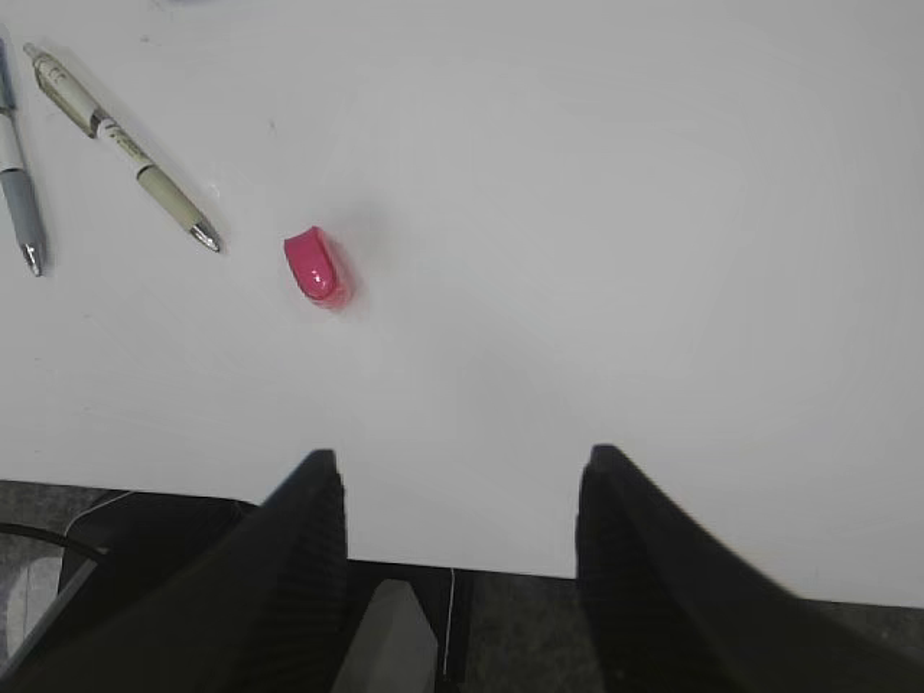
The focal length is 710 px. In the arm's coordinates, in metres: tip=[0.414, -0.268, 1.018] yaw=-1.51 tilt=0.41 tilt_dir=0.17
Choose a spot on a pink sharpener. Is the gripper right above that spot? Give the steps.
Pink sharpener: pixel (318, 266)
Going straight down, the gripper lands at: (471, 361)
Error right in the image ~ -0.071 m
Error up in the image ~ 0.046 m
Image right, in the arm's axes = (cos(yaw), sin(yaw)) = (cos(-1.51), sin(-1.51)) = (0.061, -0.998)
Image up, in the arm's axes = (-sin(yaw), cos(yaw)) = (0.998, 0.061)
Move = error right * image right + error up * image up = -0.071 * (0.061, -0.998) + 0.046 * (0.998, 0.061) = (0.042, 0.074) m
New position = tip + move = (0.414, -0.268) + (0.042, 0.074) = (0.456, -0.194) m
Length of the move = sqrt(0.042**2 + 0.074**2) = 0.085 m
Lined up (within 0.02 m)? 0.085 >= 0.02, so no
